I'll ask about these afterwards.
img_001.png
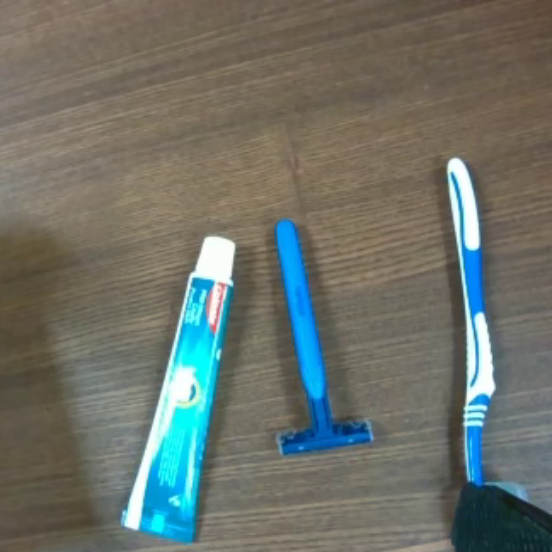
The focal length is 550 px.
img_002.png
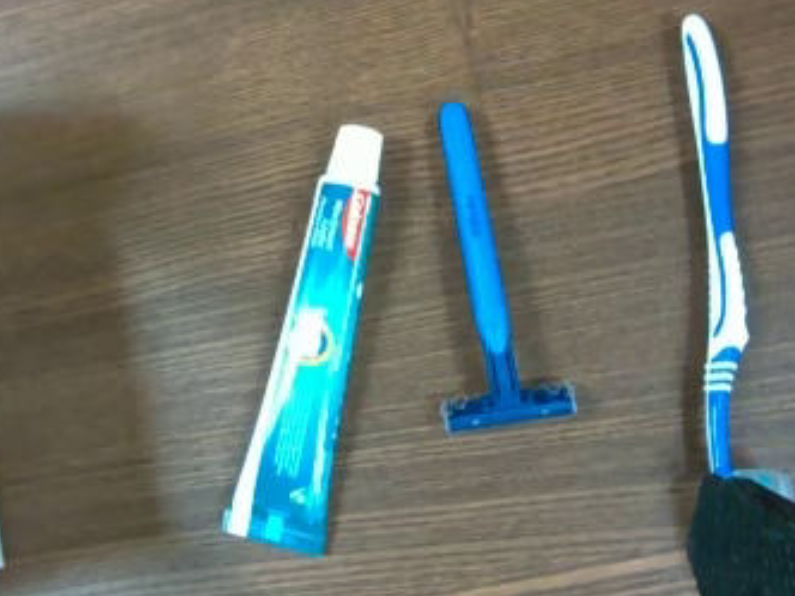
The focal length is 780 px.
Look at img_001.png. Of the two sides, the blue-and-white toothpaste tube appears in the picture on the left.
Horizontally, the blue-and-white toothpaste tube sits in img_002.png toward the left.
